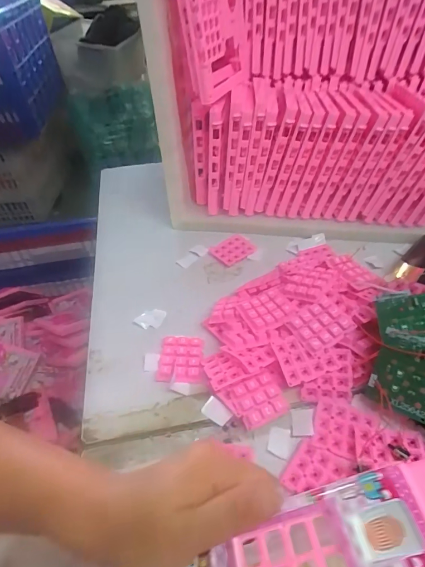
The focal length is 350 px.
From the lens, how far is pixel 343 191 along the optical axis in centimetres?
53.2

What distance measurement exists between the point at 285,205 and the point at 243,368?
31.2 centimetres

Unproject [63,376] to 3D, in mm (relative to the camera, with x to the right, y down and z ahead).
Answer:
(-399, 248, 929)

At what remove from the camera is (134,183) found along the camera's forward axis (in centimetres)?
71.2

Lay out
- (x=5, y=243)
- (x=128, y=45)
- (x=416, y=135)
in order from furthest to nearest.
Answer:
(x=128, y=45) > (x=5, y=243) > (x=416, y=135)

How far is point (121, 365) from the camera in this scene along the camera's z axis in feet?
1.328

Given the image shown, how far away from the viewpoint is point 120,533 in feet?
0.647

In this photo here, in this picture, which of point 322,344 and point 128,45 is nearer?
point 322,344

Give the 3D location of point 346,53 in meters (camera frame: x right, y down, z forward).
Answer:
(0.204, -0.349, 0.529)

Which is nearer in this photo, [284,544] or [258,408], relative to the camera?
[284,544]

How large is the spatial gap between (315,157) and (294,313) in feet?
0.820

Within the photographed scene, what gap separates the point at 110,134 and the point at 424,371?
192.5 cm

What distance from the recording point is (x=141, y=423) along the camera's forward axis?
35.4 centimetres

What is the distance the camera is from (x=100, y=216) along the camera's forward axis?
0.656 metres

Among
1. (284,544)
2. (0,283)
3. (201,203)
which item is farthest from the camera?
(0,283)

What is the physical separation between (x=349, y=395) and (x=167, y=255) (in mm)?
336

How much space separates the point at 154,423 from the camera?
0.354 meters

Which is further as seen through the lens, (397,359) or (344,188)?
(344,188)

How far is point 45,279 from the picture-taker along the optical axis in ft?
3.822

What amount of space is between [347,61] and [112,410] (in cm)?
59.2

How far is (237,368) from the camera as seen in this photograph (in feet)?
1.198

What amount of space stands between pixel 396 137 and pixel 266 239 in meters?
0.228

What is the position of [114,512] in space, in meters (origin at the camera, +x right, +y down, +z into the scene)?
(-0.058, 0.135, 0.206)
